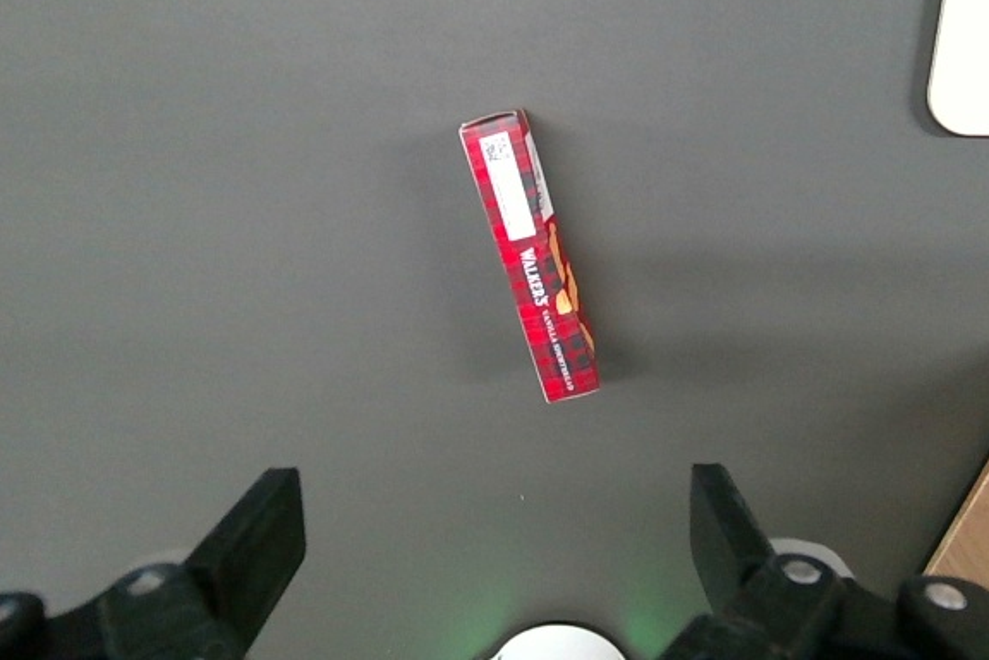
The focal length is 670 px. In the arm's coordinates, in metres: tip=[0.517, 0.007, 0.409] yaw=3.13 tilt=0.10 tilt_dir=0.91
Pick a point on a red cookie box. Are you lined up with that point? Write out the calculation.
Red cookie box: at (536, 256)
Where the gripper would land: (548, 222)
Error right in the picture ≈ -0.008 m
Error up in the picture ≈ -0.023 m
Picture right, in the arm's axes = (cos(yaw), sin(yaw)) = (cos(3.13), sin(3.13)) = (-1.000, 0.012)
Picture up, in the arm's axes = (-sin(yaw), cos(yaw)) = (-0.012, -1.000)
Move = error right · picture right + error up · picture up = -0.008 · (-1.000, 0.012) + (-0.023) · (-0.012, -1.000) = (0.008, 0.023) m
Goal = tip + move = (0.517, 0.007) + (0.008, 0.023) = (0.525, 0.030) m
Distance to move = √(0.008² + 0.023²) = 0.024 m
Lined up (within 0.02 m)? 0.024 ≥ 0.02, so no
